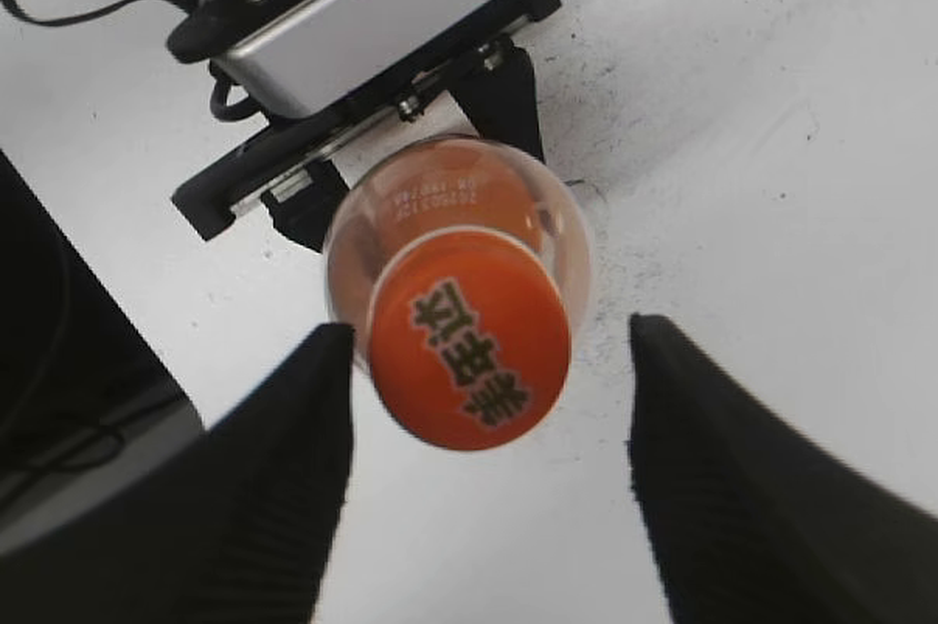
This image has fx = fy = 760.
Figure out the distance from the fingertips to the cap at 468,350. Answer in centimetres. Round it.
2 cm
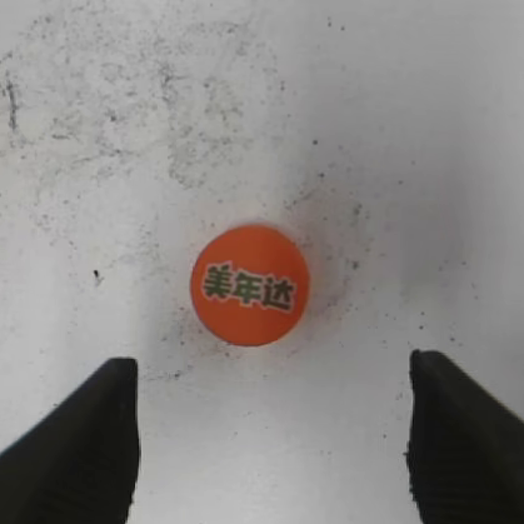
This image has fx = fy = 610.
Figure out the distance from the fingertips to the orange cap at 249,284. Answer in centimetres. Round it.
3 cm
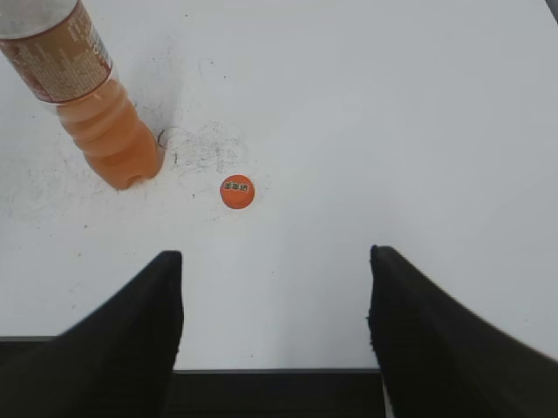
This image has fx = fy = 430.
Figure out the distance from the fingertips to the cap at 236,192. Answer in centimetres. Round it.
25 cm
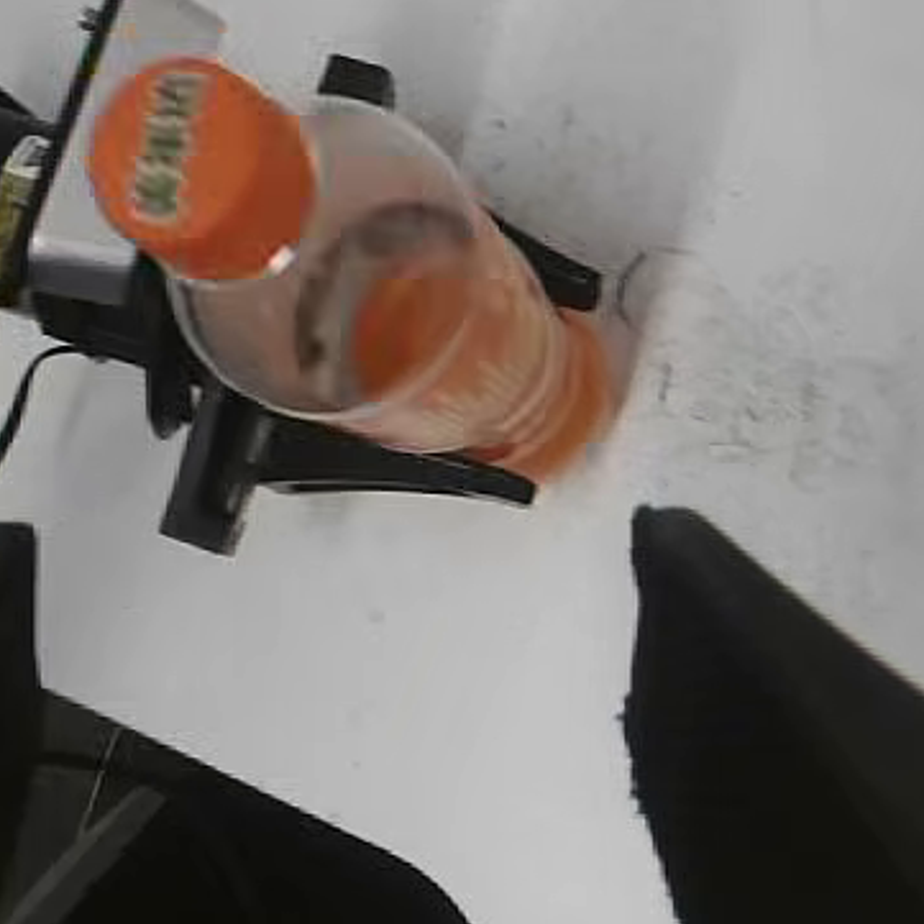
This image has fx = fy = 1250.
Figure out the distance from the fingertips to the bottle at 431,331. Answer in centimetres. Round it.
10 cm
